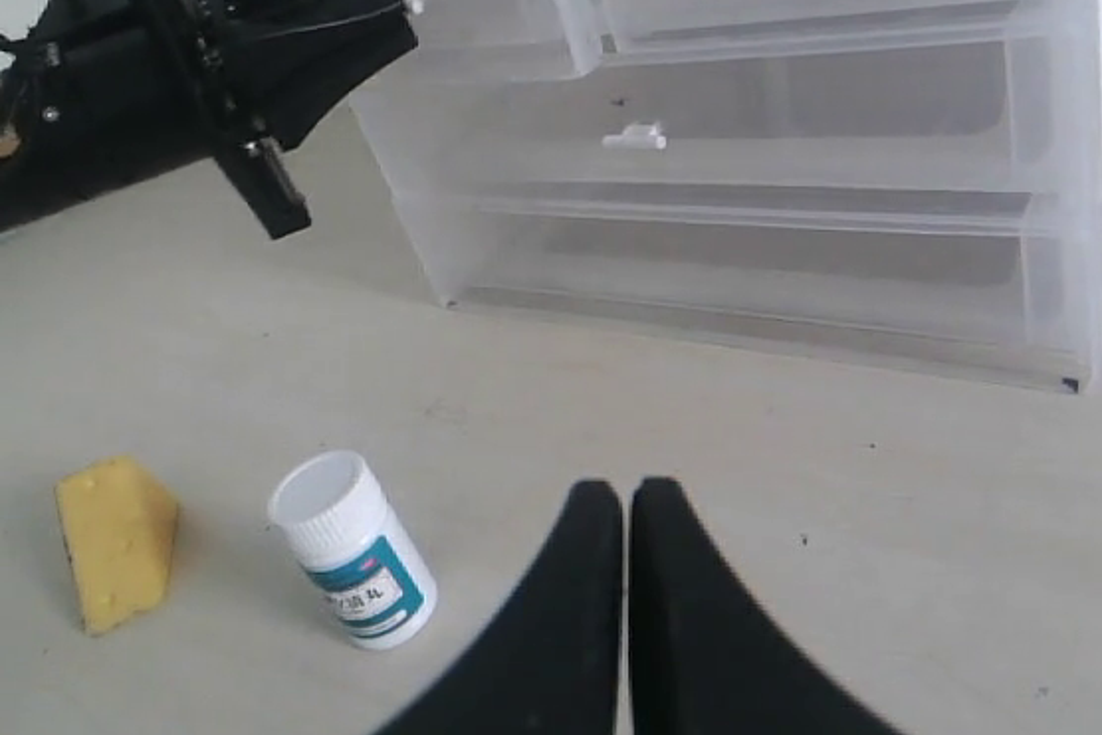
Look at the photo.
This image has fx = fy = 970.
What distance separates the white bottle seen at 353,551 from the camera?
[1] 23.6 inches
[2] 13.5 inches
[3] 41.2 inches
2
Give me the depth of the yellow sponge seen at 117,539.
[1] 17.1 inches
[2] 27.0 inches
1
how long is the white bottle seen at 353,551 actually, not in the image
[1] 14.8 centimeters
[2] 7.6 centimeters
2
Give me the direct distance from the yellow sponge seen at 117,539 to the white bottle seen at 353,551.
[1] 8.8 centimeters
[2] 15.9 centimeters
2
